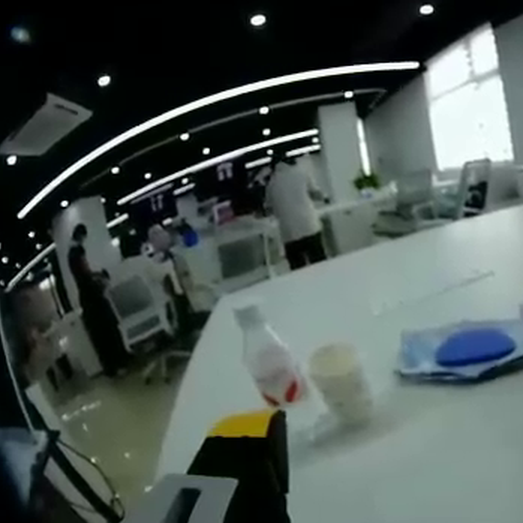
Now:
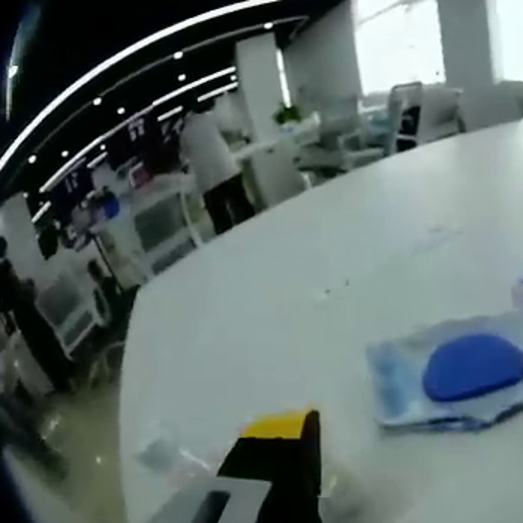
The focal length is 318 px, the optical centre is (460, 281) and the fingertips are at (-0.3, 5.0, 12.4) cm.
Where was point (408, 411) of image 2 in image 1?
[419, 366]
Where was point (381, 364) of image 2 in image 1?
[409, 339]
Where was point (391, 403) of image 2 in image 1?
[409, 361]
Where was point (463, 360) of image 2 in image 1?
[468, 342]
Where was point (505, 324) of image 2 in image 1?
[506, 324]
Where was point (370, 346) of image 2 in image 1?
[404, 332]
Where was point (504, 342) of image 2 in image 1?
[501, 333]
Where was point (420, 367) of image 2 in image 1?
[436, 344]
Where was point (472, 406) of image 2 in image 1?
[466, 368]
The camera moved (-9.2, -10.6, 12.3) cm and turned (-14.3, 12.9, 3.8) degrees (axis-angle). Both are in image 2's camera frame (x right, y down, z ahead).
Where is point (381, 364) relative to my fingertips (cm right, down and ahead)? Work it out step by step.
Match in image 1: (409, 339)
Lens distortion: small
Without the rotation = (409, 339) rotated by (14.3, -12.9, -3.8) degrees = (334, 266)
Parallax in y = 266 − 364 = -98 px
Pixels from centre = 266 − 281 = -15 px
Depth = (focal length × move down − pixels from centre × move ahead) / parallax = (318 × (-10.6) − (-15) × 12.3) / (-98) = (-3370.8 − (-184.5)) / (-98) = -3186.3 / (-98) = 32.5 cm
Right of the camera ≈ -8.5 cm
Down from the camera ≈ 8.9 cm
From the fingertips = (right, down, depth) − fingertips = (-8.5, 8.9, 32.5) − (-0.3, 5.0, 12.4) = (-8.2, 3.9, 20.1) cm
Between the fingers? no
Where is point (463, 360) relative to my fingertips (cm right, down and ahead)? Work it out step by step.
Match in image 1: (468, 342)
Lens distortion: small
Without the rotation = (468, 342) rotated by (14.3, -12.9, -3.8) degrees = (397, 264)
Parallax in y = 264 − 360 = -96 px
Pixels from centre = 264 − 281 = -17 px
Depth = (focal length × move down − pixels from centre × move ahead) / parallax = (318 × (-10.6) − (-17) × 12.3) / (-96) = (-3370.8 − (-209.1)) / (-96) = -3161.7 / (-96) = 32.9 cm
Right of the camera = (x − centre x) × depth / focal length = (463 − 460) × 32.9 / 318 = 0.3 cm
Down from the camera = (y − centre y) × depth / focal length = (360 − 281) × 32.9 / 318 = 8.2 cm
From the fingertips = (right, down, depth) − fingertips = (0.3, 8.2, 32.9) − (-0.3, 5.0, 12.4) = (0.6, 3.2, 20.5) cm
Between the fingers? no
